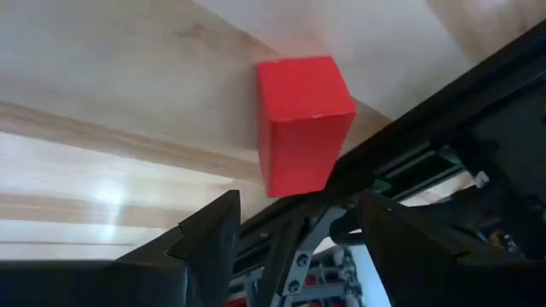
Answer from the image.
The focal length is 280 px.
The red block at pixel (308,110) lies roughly 37 mm from the fingertips.
